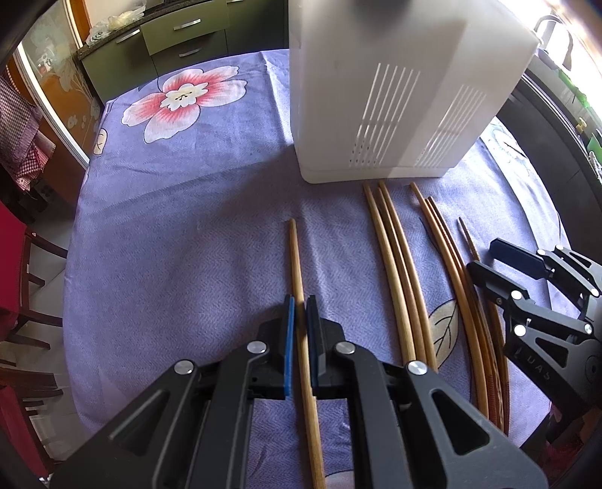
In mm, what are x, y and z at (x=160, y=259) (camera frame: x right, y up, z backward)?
(-92, -9, -135)

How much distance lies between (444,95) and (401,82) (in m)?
0.030

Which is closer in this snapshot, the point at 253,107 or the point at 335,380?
the point at 335,380

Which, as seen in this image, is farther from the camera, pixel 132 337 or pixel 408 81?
pixel 132 337

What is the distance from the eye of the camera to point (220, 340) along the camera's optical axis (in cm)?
11.9

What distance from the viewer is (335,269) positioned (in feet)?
0.449

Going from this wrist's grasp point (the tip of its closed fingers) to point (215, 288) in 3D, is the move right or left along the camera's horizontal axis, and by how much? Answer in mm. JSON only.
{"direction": "left", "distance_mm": 49}

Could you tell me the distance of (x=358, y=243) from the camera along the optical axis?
144 mm

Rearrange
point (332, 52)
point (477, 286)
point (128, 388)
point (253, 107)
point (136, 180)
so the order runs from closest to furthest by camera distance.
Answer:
point (332, 52)
point (128, 388)
point (477, 286)
point (136, 180)
point (253, 107)

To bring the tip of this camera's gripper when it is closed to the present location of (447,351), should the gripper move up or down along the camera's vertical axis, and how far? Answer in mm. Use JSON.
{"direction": "down", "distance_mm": 34}

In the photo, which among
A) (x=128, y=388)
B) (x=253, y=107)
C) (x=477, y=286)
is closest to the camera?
(x=128, y=388)

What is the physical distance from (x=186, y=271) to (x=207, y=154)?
98 millimetres

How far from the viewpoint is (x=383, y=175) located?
157mm

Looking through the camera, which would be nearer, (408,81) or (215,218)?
(408,81)

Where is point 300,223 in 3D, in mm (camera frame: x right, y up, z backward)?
(1, 15, -147)

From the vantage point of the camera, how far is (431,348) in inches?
4.58

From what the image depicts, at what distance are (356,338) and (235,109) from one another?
223mm

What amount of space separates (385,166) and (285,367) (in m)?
0.138

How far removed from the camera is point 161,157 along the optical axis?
16.9 cm

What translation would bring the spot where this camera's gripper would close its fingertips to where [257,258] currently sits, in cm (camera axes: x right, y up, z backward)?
(-2.5, 2.8, -0.7)

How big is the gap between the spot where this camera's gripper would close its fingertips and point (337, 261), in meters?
0.036

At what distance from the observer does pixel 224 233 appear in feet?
0.470

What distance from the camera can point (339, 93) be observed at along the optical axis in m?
0.088

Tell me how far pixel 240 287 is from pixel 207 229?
46 millimetres

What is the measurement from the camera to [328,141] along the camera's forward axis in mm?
119

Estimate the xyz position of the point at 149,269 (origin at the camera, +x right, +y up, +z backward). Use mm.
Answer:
(-100, -15, -132)

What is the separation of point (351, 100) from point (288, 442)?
184 millimetres
